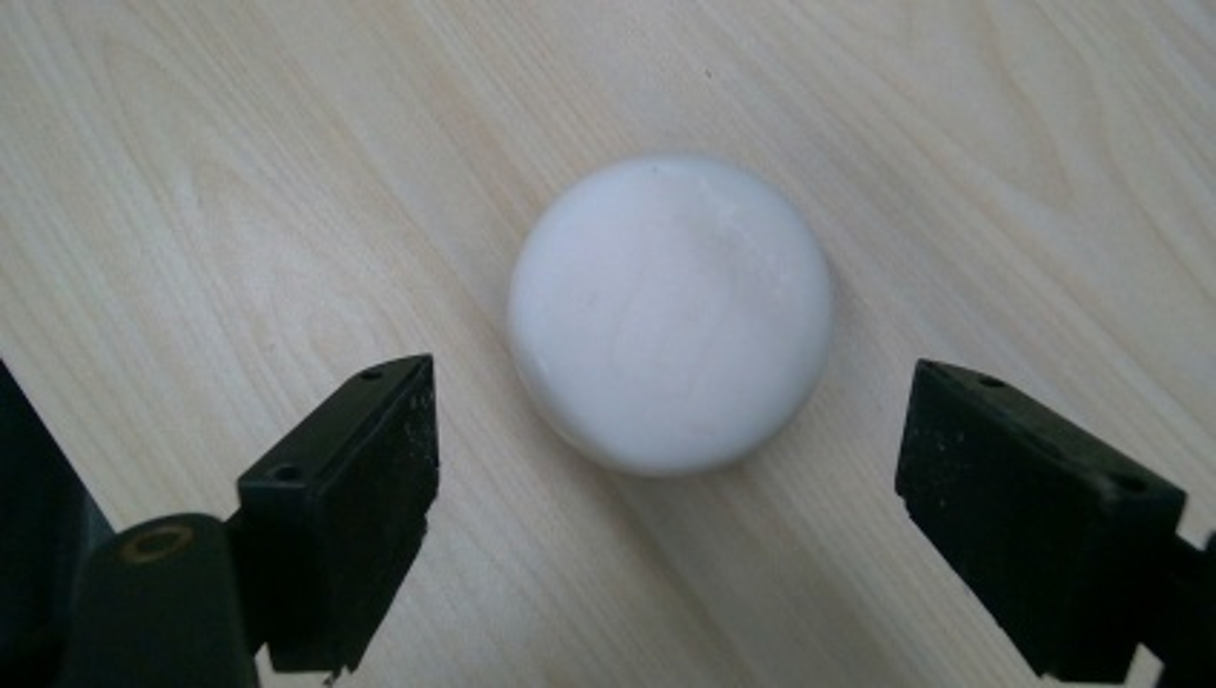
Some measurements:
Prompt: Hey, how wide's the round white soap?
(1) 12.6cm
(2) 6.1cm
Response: 2

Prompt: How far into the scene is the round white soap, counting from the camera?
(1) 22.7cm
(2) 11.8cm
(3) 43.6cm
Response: 2

